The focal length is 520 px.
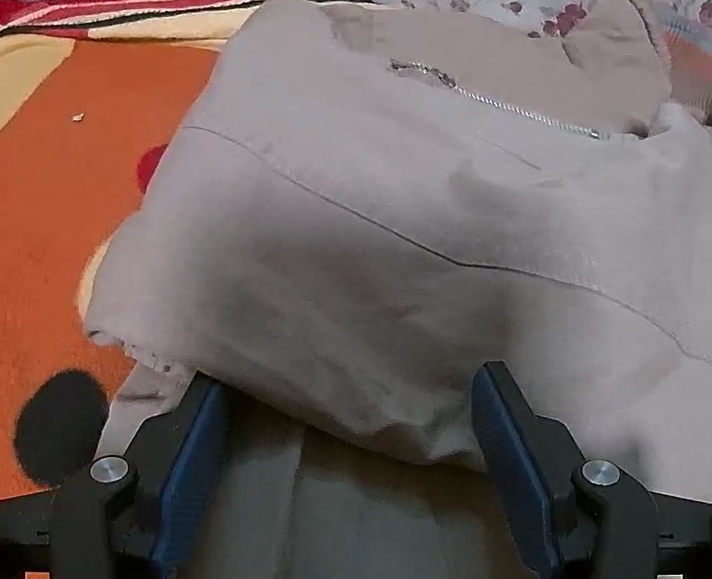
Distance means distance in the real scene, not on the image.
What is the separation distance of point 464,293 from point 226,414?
2.50 inches

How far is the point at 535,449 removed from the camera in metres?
0.09

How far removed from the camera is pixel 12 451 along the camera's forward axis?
0.358ft

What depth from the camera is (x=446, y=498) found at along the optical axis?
0.372ft

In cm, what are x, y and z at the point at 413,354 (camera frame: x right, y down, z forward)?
(1.4, 1.5, 12.1)

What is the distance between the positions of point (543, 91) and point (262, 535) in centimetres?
22.1

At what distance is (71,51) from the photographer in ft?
0.77

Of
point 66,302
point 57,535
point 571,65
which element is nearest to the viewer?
point 57,535

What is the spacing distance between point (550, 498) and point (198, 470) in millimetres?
61

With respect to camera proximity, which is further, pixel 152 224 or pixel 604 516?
pixel 152 224

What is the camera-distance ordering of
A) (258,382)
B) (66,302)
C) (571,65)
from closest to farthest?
(258,382)
(66,302)
(571,65)

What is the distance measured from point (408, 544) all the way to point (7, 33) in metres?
0.33

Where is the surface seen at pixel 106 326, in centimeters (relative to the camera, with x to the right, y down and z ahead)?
(-5.8, 1.0, 11.1)

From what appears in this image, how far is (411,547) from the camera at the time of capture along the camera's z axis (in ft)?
0.35

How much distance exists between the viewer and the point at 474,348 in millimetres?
122

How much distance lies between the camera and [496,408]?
3.87 inches

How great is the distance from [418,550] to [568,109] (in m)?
0.20

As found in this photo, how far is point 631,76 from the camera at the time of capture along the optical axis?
0.24m

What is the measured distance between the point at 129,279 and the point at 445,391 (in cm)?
8.0

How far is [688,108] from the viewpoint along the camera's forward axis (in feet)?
0.87

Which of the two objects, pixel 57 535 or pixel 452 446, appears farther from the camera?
pixel 452 446

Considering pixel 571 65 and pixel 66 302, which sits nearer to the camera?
pixel 66 302

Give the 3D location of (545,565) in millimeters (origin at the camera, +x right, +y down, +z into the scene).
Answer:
(28, 42, 67)
